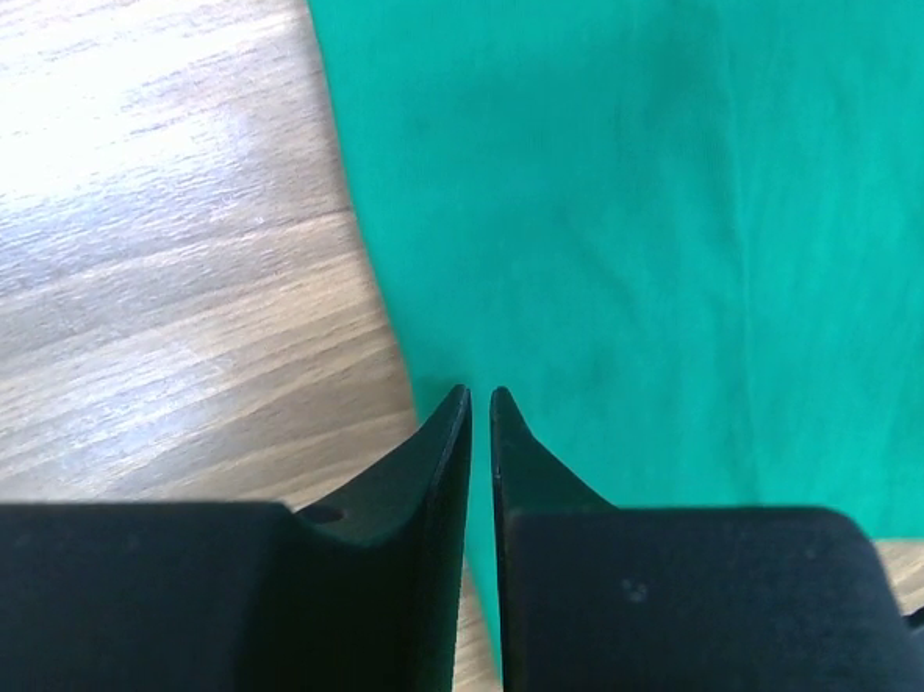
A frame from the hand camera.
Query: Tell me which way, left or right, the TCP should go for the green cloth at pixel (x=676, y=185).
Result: right
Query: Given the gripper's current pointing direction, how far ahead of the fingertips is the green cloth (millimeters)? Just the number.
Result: 58
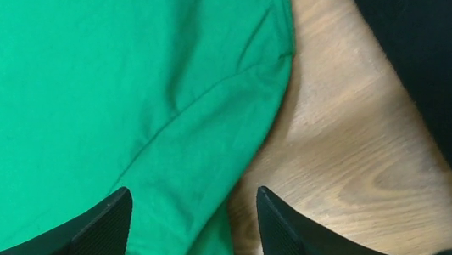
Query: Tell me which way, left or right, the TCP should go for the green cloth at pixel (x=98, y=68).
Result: left
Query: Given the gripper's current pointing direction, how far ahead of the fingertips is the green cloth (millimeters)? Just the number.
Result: 133
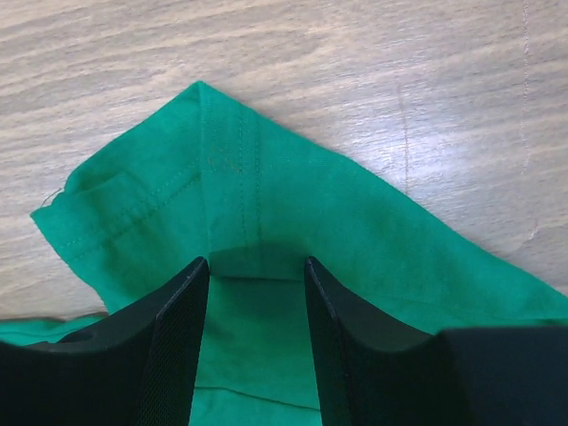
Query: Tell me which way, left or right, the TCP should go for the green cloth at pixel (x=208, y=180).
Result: left
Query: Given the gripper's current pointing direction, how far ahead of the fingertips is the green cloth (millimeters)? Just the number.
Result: 28
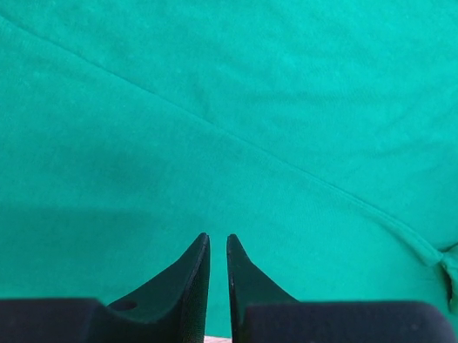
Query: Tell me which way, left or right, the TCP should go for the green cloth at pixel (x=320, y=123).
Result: right
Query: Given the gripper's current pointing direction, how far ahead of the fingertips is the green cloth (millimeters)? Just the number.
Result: 112
